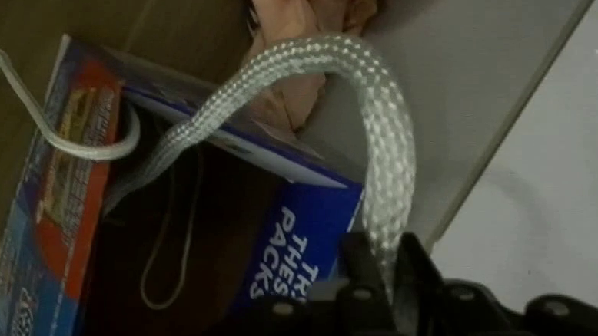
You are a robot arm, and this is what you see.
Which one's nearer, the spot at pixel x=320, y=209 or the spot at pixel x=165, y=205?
The spot at pixel x=320, y=209
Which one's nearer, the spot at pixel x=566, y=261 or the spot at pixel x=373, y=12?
The spot at pixel x=566, y=261
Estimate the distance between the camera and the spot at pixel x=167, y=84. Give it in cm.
About 35.1 centimeters
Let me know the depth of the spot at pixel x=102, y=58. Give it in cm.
About 34.6 centimeters
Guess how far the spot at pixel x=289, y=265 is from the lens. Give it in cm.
About 39.8 centimeters
